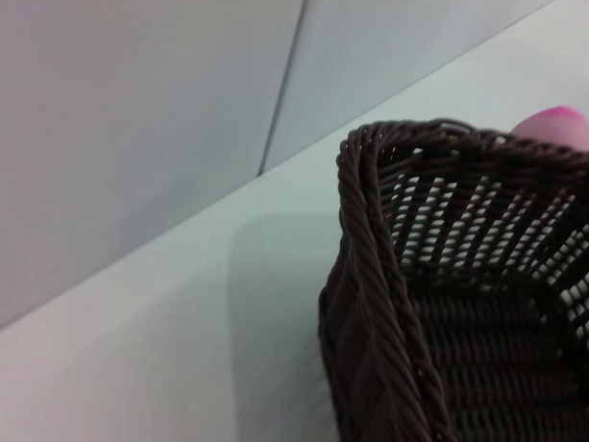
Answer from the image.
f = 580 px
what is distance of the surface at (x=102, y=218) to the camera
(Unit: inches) 13.1 in
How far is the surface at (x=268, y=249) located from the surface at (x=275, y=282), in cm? 2.9 cm
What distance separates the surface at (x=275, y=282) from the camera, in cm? 40.2 cm
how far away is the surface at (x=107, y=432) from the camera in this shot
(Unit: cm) 31.1 cm
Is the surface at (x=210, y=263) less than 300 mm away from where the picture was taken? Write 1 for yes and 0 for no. 0
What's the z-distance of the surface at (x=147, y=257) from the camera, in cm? 39.0 cm
